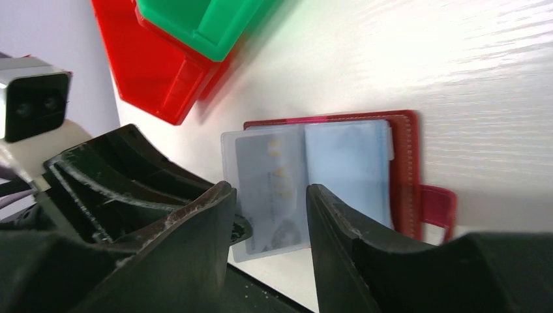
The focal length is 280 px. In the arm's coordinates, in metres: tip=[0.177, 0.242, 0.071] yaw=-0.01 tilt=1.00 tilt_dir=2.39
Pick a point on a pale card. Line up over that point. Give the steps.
Pale card: pixel (274, 177)
Going straight down, the gripper lands at: (338, 167)
Error right in the image ≈ -0.034 m
Error up in the image ≈ -0.010 m
Image right, in the arm's axes = (cos(yaw), sin(yaw)) = (cos(-0.01), sin(-0.01)) = (1.000, -0.010)
Image up, in the arm's axes = (-sin(yaw), cos(yaw)) = (0.010, 1.000)
Move = error right × image right + error up × image up = -0.034 × (1.000, -0.010) + (-0.010) × (0.010, 1.000) = (-0.034, -0.010) m
New position = tip + move = (0.177, 0.242) + (-0.034, -0.010) = (0.143, 0.232) m
Distance to move = √((-0.034)² + (-0.010)²) = 0.035 m
Already lined up (within 0.02 m)? 0.035 ≥ 0.02, so no
